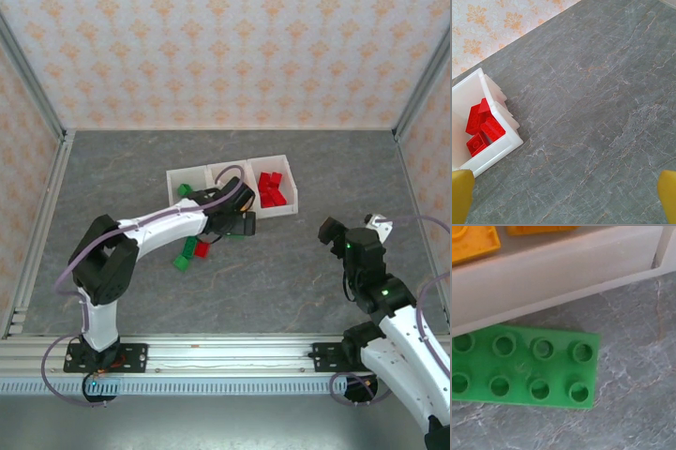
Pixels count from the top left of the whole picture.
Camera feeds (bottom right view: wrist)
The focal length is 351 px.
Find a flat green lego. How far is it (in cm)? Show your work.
Location: (517, 367)
Edges: (516, 404), (521, 326)
Span in pixels = sqrt((521 - 516)^2 + (404 - 326)^2) = 78 px
Real span ≈ 3.1 cm
Depth = focal length * real span / span in pixels = 351 * 3.1 / 78 = 14.0 cm
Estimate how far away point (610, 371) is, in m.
0.165
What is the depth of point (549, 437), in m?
0.161
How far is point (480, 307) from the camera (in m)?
0.123
